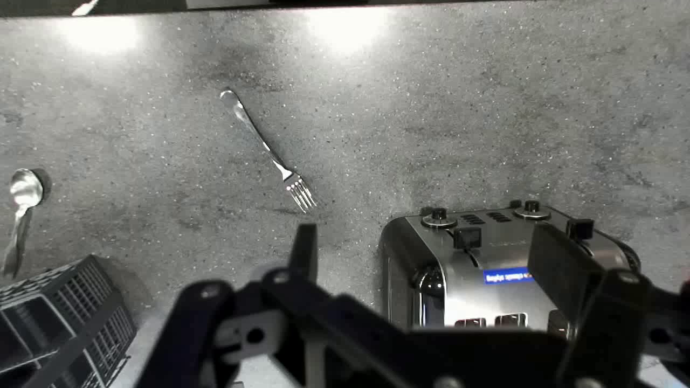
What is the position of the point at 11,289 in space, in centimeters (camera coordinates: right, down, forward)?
(-42.1, 11.7, 49.5)

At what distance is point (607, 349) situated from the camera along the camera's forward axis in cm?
8.0

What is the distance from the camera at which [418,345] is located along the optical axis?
79mm

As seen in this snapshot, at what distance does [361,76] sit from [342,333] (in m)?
0.493

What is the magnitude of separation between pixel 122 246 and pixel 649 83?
813 millimetres

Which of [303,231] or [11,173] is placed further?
[11,173]

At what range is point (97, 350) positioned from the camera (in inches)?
19.64

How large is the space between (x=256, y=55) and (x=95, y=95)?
210 mm

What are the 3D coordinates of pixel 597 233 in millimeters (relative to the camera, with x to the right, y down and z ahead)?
(312, 47, 496)

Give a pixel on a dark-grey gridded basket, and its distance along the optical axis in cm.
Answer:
[81, 334], 48.0 cm

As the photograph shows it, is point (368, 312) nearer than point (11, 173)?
Yes

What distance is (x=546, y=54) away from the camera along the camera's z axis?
561mm

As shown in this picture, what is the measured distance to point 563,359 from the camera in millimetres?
76

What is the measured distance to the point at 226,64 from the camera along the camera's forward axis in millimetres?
514

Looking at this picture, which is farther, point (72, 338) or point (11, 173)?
point (11, 173)

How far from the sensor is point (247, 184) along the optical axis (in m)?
0.562

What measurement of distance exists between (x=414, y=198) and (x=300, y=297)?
0.504m

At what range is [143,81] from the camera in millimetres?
507
